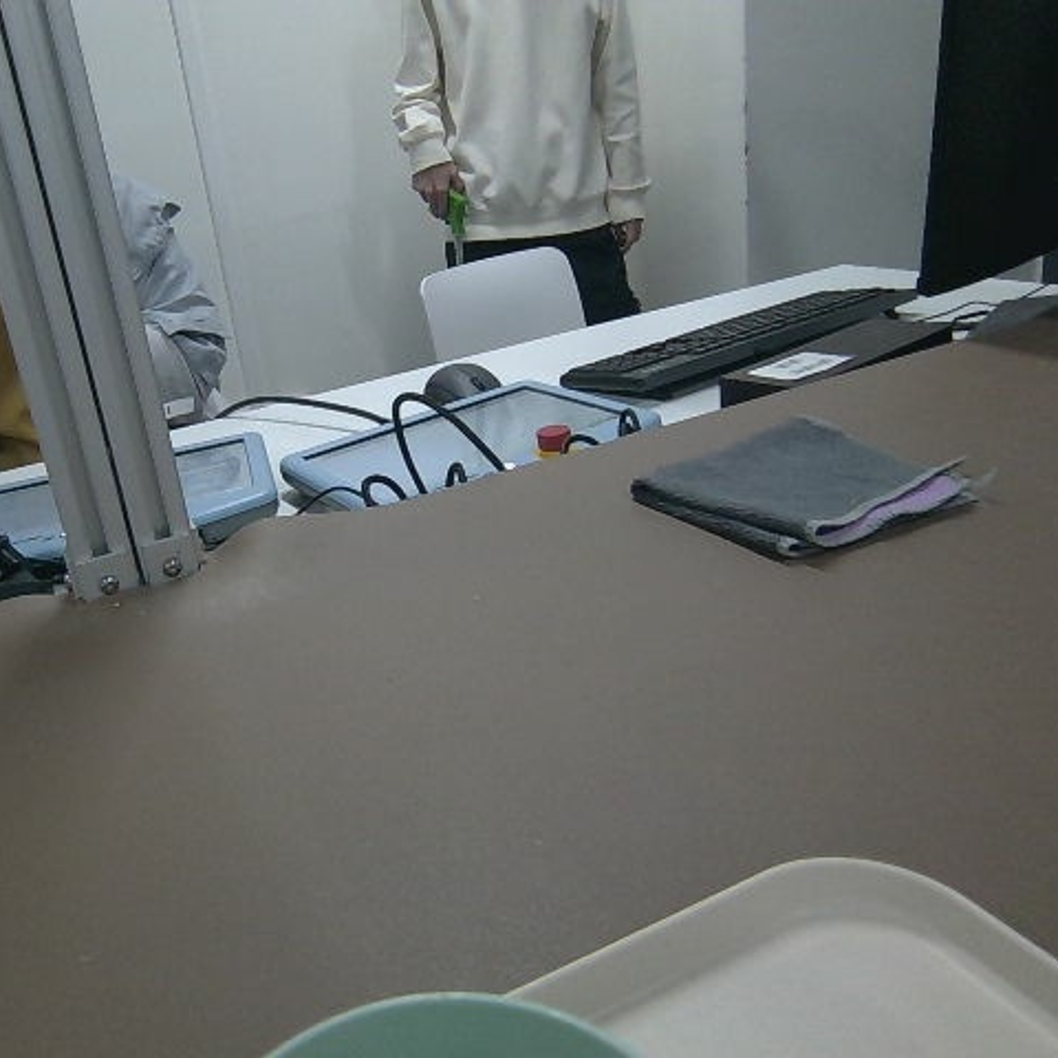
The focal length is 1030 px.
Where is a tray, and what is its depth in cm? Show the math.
Location: (821, 957)
Edges: (585, 958), (1052, 958)
Size in pixels = 1052 - 585 = 467 px
Physical size ≈ 10.7 cm
Distance = focal length * physical size / size in pixels = 1030 * 10.7 / 467 = 23.6 cm
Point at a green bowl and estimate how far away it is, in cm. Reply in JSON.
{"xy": [439, 1023], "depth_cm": 20.4}
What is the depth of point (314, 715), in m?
0.40
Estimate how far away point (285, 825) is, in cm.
34.2
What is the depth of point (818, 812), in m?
0.31
